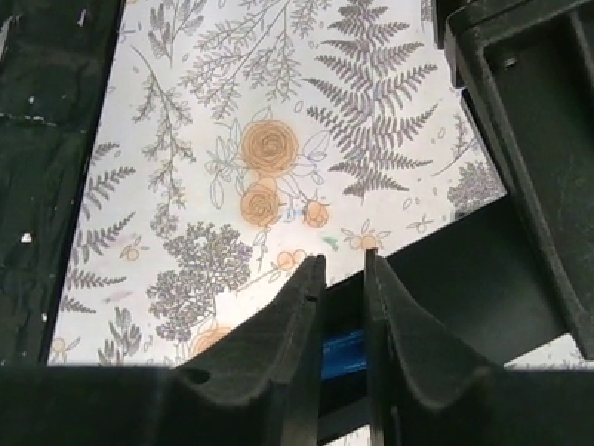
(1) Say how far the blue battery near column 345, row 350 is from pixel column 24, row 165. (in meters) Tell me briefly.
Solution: Straight line: 0.313 meters.
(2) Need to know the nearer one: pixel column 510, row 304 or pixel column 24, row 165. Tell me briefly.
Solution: Should be pixel column 510, row 304.
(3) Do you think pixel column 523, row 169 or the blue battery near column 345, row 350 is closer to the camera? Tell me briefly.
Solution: Pixel column 523, row 169.
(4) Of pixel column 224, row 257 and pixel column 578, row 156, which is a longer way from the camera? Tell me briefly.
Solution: Looks like pixel column 224, row 257.
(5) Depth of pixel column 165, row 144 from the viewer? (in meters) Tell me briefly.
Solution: Roughly 0.401 meters.
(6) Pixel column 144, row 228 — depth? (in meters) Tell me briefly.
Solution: Approximately 0.399 meters.
